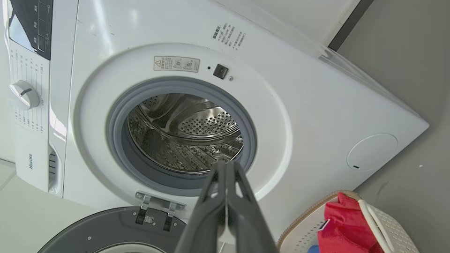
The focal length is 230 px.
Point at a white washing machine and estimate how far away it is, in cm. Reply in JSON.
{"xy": [161, 88], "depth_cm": 44.5}
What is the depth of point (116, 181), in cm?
61.6
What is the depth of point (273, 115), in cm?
48.1
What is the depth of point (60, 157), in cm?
54.1
